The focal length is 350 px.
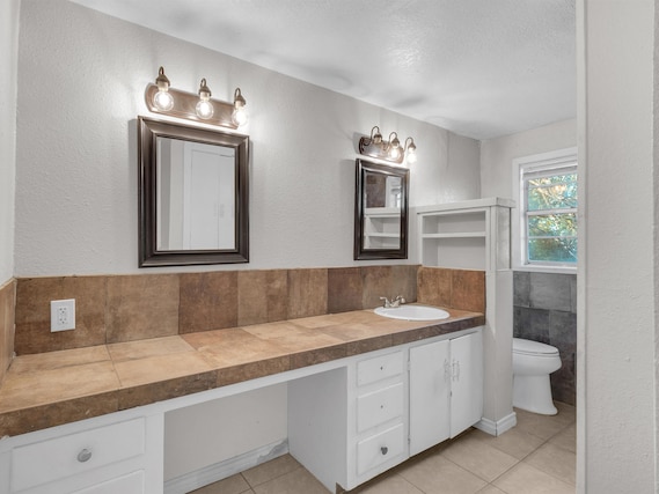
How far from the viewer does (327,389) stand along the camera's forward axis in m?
1.86

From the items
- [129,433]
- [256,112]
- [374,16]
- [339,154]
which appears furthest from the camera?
[339,154]

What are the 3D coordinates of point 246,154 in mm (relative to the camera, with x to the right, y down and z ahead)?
(-475, -525, 1966)

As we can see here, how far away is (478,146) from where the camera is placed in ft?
11.6

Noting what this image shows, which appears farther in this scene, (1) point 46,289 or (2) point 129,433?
(1) point 46,289

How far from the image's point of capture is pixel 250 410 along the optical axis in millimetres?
2027

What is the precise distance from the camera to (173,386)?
122cm

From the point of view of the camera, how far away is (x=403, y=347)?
1989 millimetres

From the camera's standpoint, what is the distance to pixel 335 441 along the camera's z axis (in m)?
1.81

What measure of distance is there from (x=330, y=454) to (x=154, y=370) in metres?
1.06

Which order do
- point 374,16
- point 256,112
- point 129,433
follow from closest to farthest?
point 129,433 → point 374,16 → point 256,112

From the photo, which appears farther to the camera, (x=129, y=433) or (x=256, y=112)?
(x=256, y=112)

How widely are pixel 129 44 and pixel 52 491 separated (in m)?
1.83

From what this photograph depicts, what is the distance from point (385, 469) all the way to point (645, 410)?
1.50 meters

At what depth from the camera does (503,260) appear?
2.52m

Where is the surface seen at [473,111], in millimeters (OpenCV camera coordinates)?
(1130, -1071, 2820)

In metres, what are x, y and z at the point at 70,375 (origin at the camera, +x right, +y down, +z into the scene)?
(-0.93, 0.46, 1.22)

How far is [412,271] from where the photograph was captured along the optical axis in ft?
9.50

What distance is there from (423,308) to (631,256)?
1.94 m

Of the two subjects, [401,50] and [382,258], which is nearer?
[401,50]

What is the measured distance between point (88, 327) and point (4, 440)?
24.8 inches

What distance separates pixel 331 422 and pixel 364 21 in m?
2.02

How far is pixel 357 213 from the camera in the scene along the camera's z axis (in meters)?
2.52
